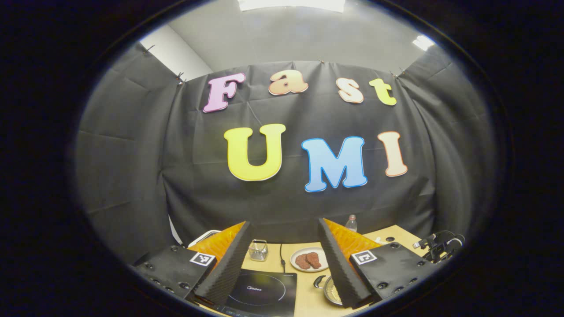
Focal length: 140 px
The distance of the surface at (202, 149) from the surface at (289, 117) is about 56.8 centimetres.
In this image, the depth of the surface at (280, 124) is roughly 75.5 centimetres.
The depth of the surface at (229, 178) is 74.4 centimetres.
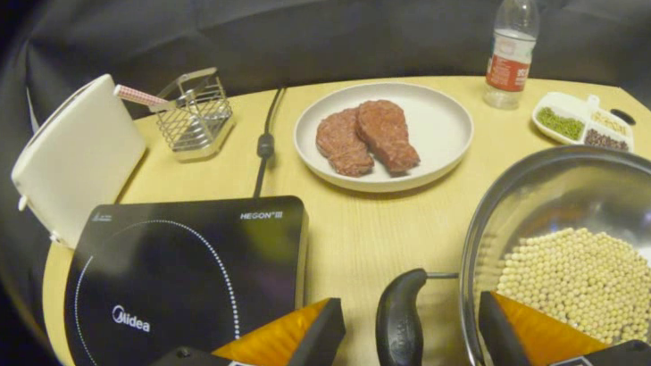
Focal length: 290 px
The distance of the black induction cooktop located at (181, 271) from the steel pot located at (637, 195) is about 39.5 centimetres.
In this image, the depth of the black induction cooktop located at (181, 271) is roughly 18.8 centimetres.
The depth of the steel pot located at (637, 195) is 14.1 centimetres.
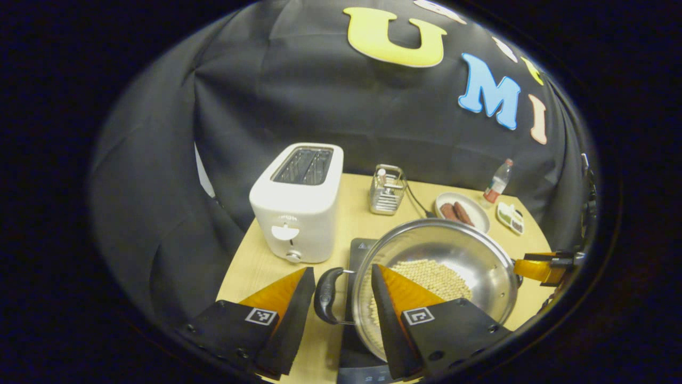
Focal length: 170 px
The distance of the steel pot located at (453, 245) from the white toaster located at (295, 205) is about 24.6 centimetres.
In this image, the depth of the black induction cooktop located at (362, 249) is roughly 29.4 centimetres.
The depth of the white toaster located at (295, 205) is 21.5 centimetres.
